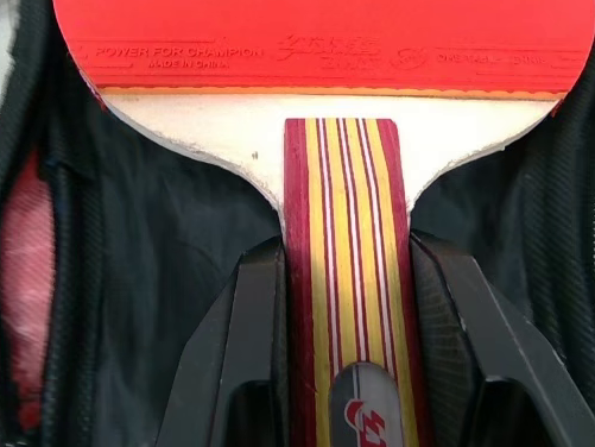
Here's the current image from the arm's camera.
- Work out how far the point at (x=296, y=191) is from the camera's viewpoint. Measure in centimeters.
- ~9.2 centimeters.
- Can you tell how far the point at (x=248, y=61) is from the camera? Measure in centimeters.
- ~10.8 centimeters.
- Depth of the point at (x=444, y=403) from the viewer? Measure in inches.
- ~2.8 inches.
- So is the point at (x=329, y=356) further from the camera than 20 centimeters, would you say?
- No.
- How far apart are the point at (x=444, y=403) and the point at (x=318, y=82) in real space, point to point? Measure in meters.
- ~0.073 meters.
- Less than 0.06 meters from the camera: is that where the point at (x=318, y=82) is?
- No.
